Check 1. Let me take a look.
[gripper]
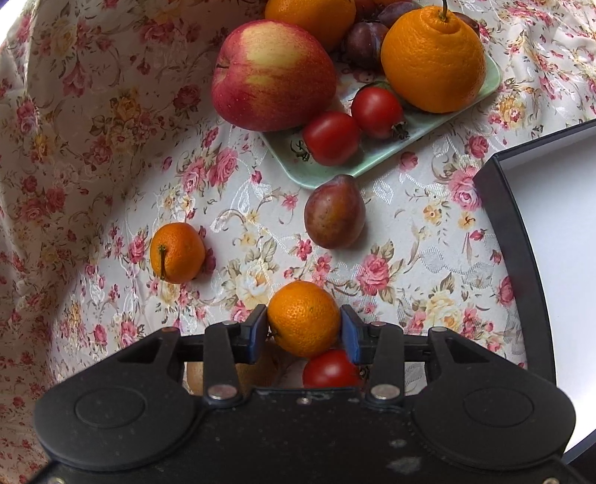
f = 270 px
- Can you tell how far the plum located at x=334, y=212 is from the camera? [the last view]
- approx. 141 mm
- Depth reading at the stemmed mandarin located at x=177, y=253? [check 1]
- approx. 166 mm
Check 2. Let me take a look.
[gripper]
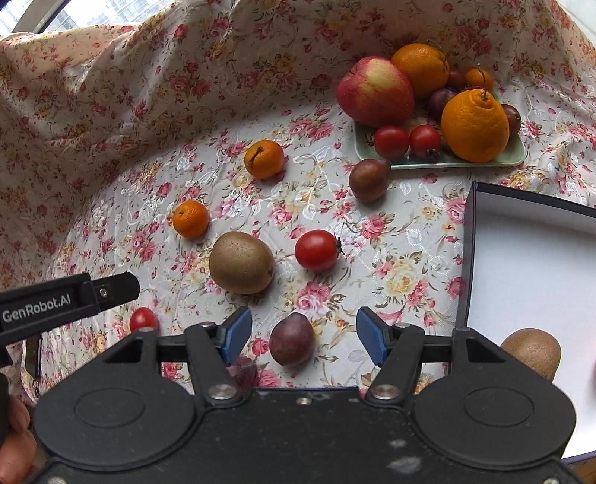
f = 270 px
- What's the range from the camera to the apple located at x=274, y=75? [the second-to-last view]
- approx. 120 mm
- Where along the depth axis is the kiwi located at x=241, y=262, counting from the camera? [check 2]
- approx. 215 mm
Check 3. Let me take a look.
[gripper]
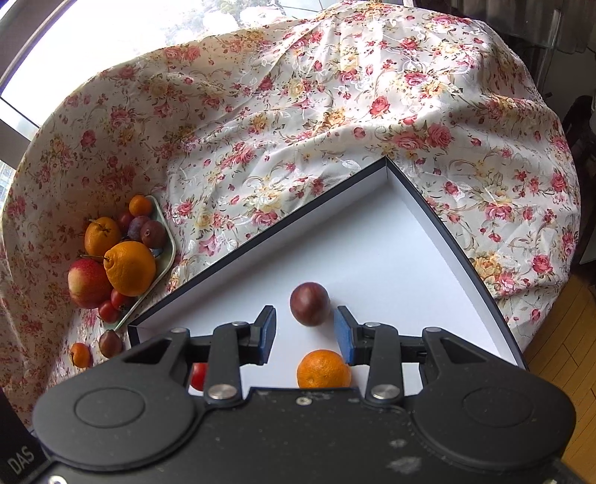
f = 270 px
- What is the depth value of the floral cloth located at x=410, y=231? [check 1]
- approx. 159 mm
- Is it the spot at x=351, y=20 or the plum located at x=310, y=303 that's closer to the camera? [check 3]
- the plum located at x=310, y=303
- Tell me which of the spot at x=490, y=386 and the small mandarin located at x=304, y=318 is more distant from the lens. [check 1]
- the small mandarin located at x=304, y=318
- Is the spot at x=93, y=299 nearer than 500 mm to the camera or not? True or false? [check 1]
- true
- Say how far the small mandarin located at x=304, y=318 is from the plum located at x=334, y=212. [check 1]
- approx. 56 mm
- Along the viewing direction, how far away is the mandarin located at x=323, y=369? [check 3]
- approx. 190 mm
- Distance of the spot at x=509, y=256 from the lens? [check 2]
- approx. 190 mm
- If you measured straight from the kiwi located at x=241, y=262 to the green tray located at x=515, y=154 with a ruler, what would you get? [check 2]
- approx. 287 mm
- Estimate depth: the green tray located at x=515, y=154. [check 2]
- approx. 215 mm
